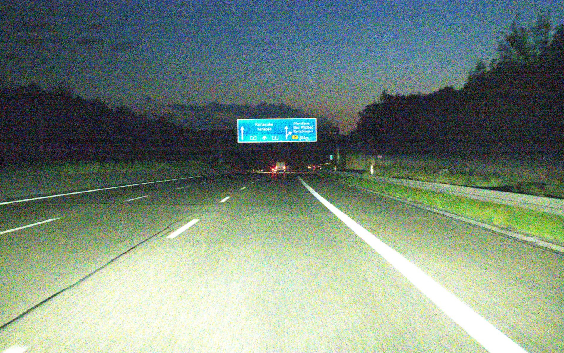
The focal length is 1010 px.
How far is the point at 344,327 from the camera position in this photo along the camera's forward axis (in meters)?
9.38

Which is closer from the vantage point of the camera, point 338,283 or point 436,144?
point 338,283

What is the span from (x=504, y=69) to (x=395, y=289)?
32.7 meters

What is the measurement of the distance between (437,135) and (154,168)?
98.2 ft

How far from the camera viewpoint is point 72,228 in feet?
71.3

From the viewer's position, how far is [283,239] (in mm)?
19427

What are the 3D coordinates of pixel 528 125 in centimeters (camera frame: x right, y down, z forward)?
(832, -159, 3374)

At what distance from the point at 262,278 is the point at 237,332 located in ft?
12.9

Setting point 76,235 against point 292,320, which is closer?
point 292,320

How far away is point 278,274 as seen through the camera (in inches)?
533

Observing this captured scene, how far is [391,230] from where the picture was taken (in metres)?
22.4

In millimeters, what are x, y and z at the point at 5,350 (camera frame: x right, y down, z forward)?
(-2150, 1377, 7876)

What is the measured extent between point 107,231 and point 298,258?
6.57 meters

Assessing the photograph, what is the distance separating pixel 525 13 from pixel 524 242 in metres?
21.3

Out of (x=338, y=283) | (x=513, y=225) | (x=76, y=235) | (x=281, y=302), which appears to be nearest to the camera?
(x=281, y=302)

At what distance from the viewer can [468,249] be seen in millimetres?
17706

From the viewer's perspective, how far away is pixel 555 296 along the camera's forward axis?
11636 mm

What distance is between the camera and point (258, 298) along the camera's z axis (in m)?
11.1

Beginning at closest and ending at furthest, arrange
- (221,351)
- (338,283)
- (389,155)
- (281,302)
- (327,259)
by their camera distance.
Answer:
(221,351) < (281,302) < (338,283) < (327,259) < (389,155)

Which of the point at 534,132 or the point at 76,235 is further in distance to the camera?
the point at 534,132

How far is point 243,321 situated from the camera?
953 centimetres

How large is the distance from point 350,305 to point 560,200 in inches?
406

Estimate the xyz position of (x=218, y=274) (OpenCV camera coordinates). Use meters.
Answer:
(-0.83, 1.35, 13.58)
